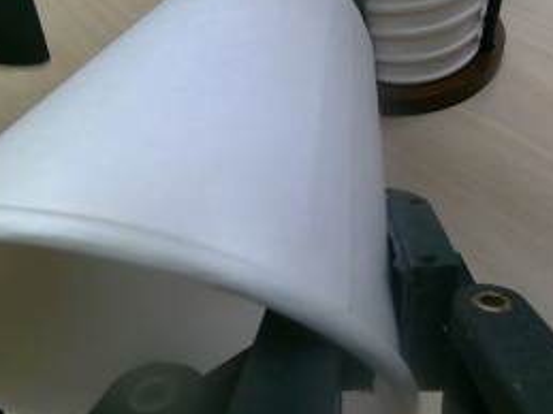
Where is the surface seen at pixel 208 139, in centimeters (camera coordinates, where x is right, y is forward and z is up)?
(-1.0, 6.8, 1.0)

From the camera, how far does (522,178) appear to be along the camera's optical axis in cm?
18.8

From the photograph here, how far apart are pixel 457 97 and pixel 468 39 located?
2.7 cm

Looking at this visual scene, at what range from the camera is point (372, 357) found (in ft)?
0.214

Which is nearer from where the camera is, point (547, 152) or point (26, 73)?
point (547, 152)

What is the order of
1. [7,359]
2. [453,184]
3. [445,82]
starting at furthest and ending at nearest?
1. [445,82]
2. [453,184]
3. [7,359]

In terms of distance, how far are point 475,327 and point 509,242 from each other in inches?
5.05

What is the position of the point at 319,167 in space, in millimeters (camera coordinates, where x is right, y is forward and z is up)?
(7, 76, 7)

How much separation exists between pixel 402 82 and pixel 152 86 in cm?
16.9

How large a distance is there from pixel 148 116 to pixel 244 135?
0.014m

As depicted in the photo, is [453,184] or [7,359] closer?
[7,359]

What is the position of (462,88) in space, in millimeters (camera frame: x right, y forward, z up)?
(90, 215, 58)

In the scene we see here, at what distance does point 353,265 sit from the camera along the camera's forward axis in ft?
0.229

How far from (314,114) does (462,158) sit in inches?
5.49

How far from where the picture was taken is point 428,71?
21.4 centimetres

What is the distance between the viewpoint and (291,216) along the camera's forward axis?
0.066 metres

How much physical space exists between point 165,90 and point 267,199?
2.6 cm

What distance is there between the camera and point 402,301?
7.6 centimetres

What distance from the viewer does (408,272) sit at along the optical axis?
0.074m

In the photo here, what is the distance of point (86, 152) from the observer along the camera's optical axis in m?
0.065

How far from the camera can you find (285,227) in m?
0.064

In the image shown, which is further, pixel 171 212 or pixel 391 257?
pixel 391 257

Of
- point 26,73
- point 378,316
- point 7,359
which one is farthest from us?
point 26,73
